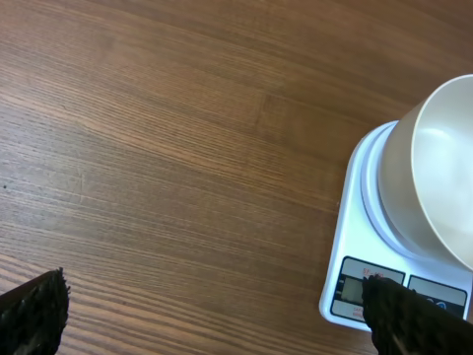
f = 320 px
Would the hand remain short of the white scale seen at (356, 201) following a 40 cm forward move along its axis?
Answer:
no
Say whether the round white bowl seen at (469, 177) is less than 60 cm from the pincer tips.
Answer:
yes
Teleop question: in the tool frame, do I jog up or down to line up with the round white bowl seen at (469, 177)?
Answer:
down
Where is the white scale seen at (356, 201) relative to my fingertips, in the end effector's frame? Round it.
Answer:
right by 13 cm; down by 8 cm; forward by 19 cm
